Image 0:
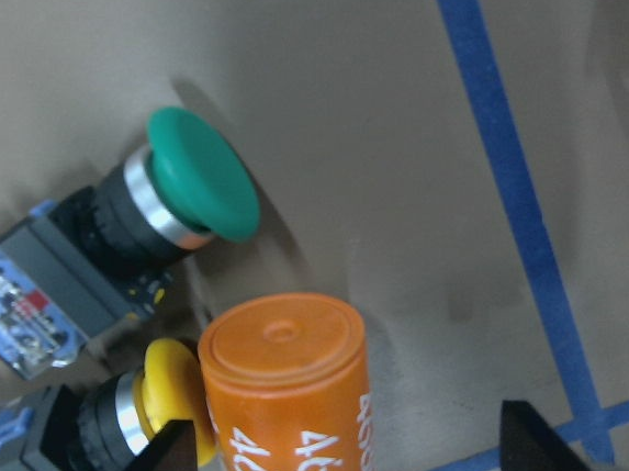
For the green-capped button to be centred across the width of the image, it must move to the right.
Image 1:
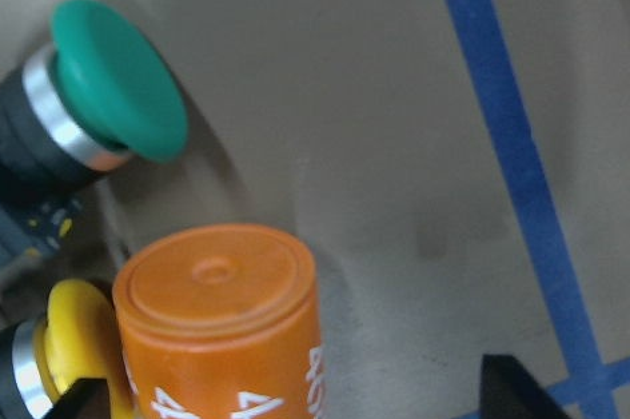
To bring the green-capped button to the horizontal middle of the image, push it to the right.
